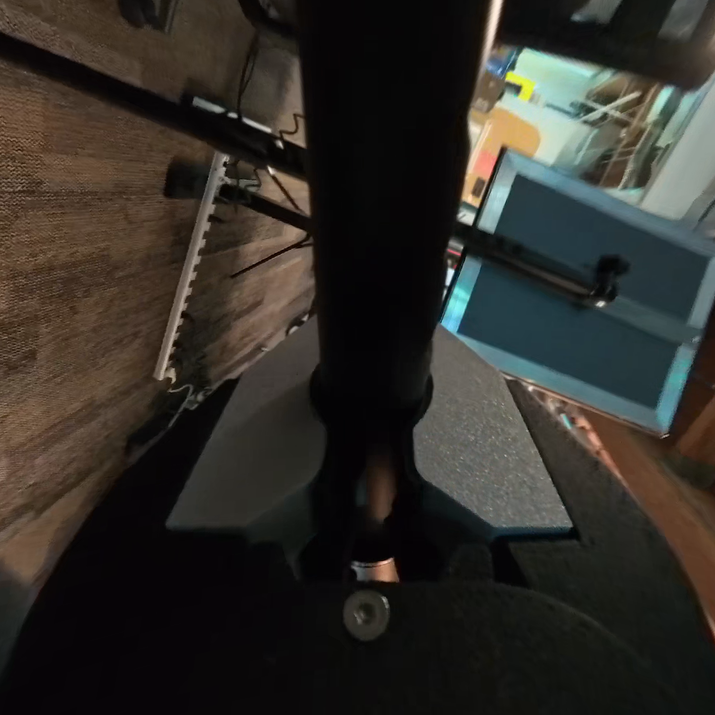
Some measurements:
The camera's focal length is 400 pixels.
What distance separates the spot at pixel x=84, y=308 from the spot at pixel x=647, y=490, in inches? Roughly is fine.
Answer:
~133 inches
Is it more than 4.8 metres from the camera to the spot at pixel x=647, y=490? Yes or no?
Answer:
no
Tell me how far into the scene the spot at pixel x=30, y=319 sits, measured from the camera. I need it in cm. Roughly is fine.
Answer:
~96 centimetres
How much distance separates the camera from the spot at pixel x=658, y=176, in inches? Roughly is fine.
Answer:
~125 inches
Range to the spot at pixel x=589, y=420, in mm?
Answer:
~3696 millimetres
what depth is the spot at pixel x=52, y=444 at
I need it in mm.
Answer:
~1225 millimetres
